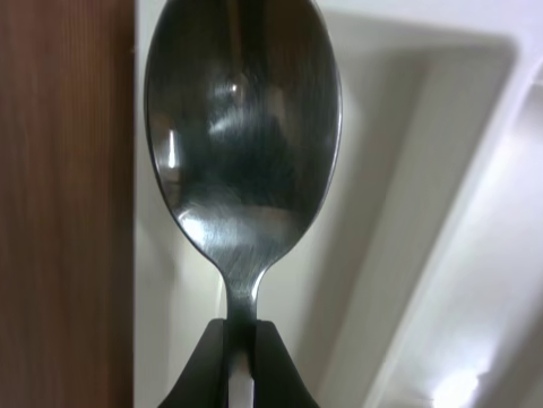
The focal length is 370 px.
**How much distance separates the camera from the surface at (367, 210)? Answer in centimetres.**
The distance from the camera to the surface at (367, 210) is 18.0 centimetres.

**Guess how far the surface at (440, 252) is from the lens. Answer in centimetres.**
From the viewpoint of this photo, the surface at (440, 252) is 14.1 centimetres away.

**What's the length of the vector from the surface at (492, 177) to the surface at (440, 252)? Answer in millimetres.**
The estimated distance from the surface at (440, 252) to the surface at (492, 177) is 52 millimetres.

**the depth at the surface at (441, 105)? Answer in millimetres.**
The camera is separated from the surface at (441, 105) by 141 millimetres.

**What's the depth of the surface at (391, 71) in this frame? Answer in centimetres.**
Looking through the camera, the surface at (391, 71) is about 15.4 centimetres away.

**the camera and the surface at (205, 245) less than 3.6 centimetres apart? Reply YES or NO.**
NO

